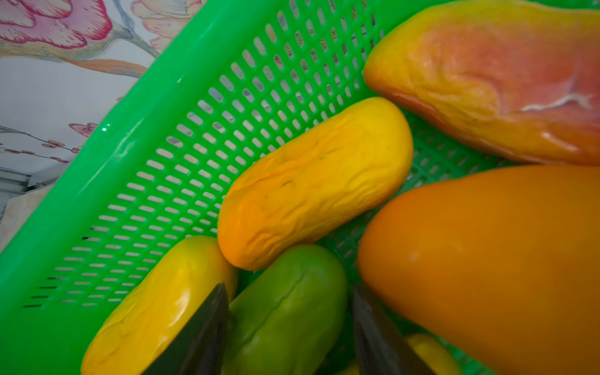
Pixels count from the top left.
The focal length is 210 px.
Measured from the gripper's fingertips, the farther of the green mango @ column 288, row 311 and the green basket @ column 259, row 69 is the green basket.
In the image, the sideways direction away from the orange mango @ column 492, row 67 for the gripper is left.
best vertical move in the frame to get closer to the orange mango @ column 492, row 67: up
